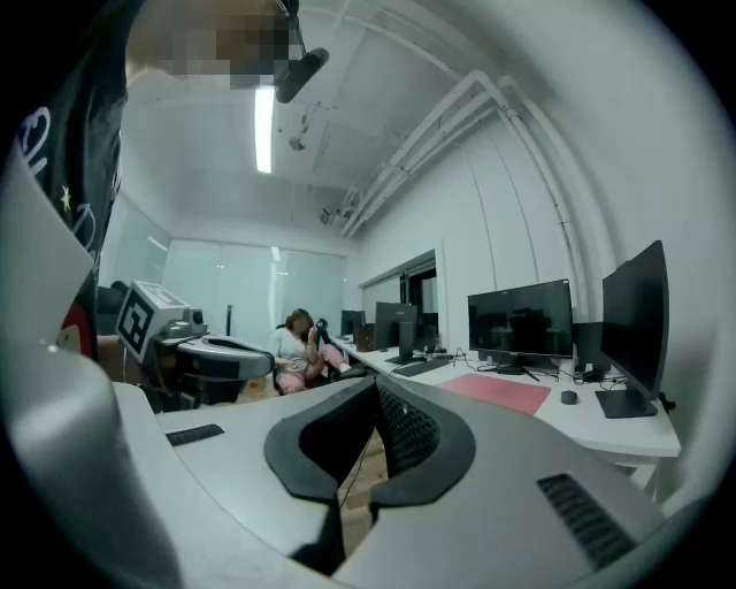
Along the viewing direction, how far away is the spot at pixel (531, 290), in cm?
70.4 centimeters
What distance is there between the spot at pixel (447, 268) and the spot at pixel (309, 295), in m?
2.456 meters
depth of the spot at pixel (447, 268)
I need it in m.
1.535 meters
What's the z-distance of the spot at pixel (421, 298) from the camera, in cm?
217.3 centimeters
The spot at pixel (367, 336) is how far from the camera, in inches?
66.0 inches
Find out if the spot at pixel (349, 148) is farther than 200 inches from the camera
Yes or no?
no
